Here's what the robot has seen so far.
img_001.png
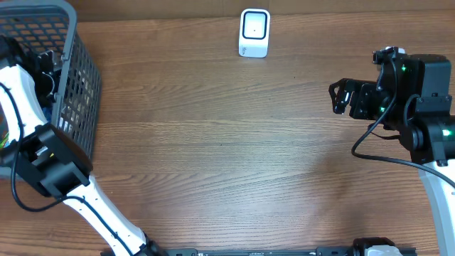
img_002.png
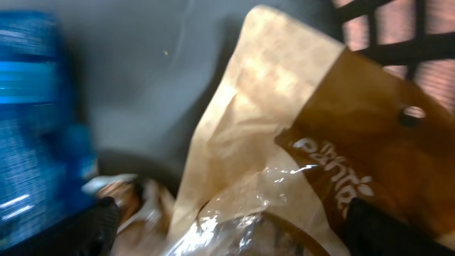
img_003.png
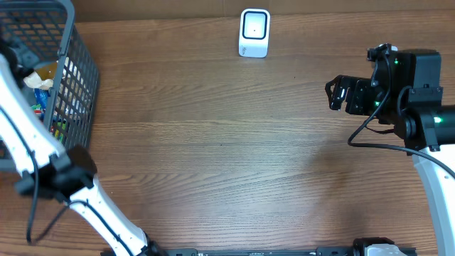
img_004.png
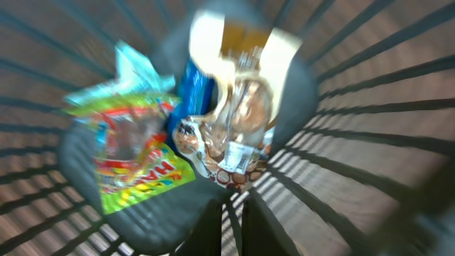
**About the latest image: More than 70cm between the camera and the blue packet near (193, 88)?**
Nope

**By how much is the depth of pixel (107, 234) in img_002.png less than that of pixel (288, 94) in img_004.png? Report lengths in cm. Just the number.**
26

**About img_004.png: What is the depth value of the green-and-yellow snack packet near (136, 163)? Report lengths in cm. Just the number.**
29

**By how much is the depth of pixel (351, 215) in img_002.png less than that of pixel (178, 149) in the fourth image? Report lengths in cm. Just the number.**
22

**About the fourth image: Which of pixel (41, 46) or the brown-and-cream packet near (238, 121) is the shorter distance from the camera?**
pixel (41, 46)

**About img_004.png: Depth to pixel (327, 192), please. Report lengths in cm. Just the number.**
38

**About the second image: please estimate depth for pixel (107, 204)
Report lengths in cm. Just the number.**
8

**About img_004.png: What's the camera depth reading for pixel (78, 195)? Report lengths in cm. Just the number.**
31

